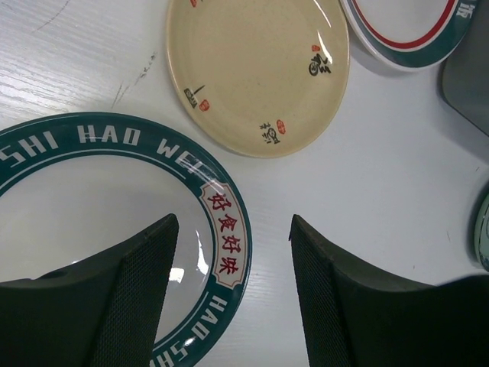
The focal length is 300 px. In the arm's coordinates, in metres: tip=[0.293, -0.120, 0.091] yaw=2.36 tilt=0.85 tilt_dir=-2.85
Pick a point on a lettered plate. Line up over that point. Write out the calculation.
Lettered plate: pixel (87, 179)
Going straight down, the gripper lands at: (186, 194)
Gap right in the image ≈ -0.063 m
Gap up in the image ≈ 0.014 m
Image right, in the arm's axes = (cos(yaw), sin(yaw)) = (cos(2.36), sin(2.36)) = (-0.710, 0.704)
Image up, in the arm's axes = (-sin(yaw), cos(yaw)) = (-0.704, -0.710)
Move = gap right * image right + gap up * image up = -0.063 * (-0.710, 0.704) + 0.014 * (-0.704, -0.710) = (0.035, -0.054) m
New position = tip + move = (0.293, -0.120) + (0.035, -0.054) = (0.328, -0.174) m
Distance to move = sqrt(0.035^2 + (-0.054)^2) = 0.064 m
Lined up before the move (within 0.02 m)? 0.064 >= 0.02, so no
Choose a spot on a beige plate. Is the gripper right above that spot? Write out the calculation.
Beige plate: pixel (260, 66)
Going straight down, the gripper lands at: (186, 194)
Gap right in the image ≈ 0.060 m
Gap up in the image ≈ 0.093 m
Image right, in the arm's axes = (cos(yaw), sin(yaw)) = (cos(2.36), sin(2.36)) = (-0.710, 0.704)
Image up, in the arm's axes = (-sin(yaw), cos(yaw)) = (-0.704, -0.710)
Move = gap right * image right + gap up * image up = 0.060 * (-0.710, 0.704) + 0.093 * (-0.704, -0.710) = (-0.108, -0.024) m
New position = tip + move = (0.293, -0.120) + (-0.108, -0.024) = (0.185, -0.144) m
Distance to move = sqrt((-0.108)^2 + (-0.024)^2) = 0.111 m
Lined up (within 0.02 m)? 0.111 >= 0.02, so no
